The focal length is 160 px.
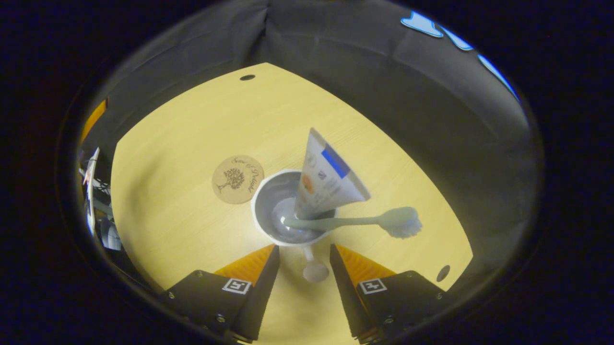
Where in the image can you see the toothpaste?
(325, 179)

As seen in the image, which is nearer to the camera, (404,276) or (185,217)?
(404,276)

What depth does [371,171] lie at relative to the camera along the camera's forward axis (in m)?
0.262

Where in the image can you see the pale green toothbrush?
(355, 221)

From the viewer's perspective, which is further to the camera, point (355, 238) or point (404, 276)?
point (355, 238)

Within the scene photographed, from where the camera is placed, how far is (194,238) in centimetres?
17.5

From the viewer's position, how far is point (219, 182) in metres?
0.222

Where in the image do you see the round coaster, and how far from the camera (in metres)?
(238, 172), 0.234 metres

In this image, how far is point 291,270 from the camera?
17.8 centimetres

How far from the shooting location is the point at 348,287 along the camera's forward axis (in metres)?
0.074

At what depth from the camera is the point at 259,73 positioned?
15.49 inches

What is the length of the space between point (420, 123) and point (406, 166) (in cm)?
11.5

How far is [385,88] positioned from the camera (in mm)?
264

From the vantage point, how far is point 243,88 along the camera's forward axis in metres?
0.341

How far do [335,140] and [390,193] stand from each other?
0.507 feet

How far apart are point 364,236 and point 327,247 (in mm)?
61

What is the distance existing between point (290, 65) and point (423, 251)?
0.723m

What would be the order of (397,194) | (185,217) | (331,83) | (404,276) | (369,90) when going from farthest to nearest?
1. (331,83)
2. (369,90)
3. (397,194)
4. (185,217)
5. (404,276)

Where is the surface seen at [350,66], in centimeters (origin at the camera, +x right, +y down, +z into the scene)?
(11.1, -32.7, 29.1)

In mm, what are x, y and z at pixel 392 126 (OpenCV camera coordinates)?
(206, -138, 314)
